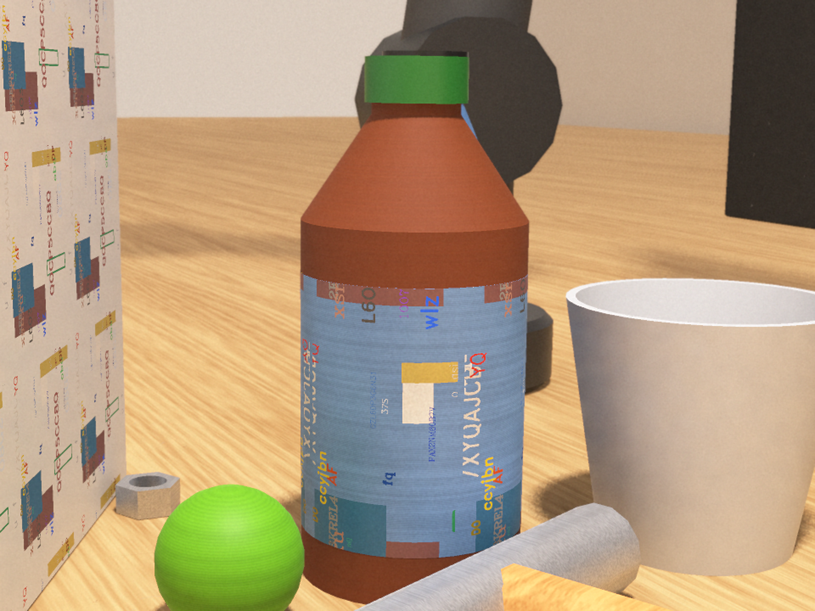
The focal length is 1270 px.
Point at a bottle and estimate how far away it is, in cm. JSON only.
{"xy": [410, 342], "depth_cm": 34.5}
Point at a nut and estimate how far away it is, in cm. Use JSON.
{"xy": [148, 496], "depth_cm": 42.8}
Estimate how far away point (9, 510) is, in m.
0.337
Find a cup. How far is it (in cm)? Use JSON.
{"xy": [699, 416], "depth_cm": 36.9}
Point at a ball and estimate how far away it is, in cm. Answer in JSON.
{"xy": [229, 552], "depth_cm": 32.1}
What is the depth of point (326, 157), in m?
2.446
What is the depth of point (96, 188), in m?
0.419
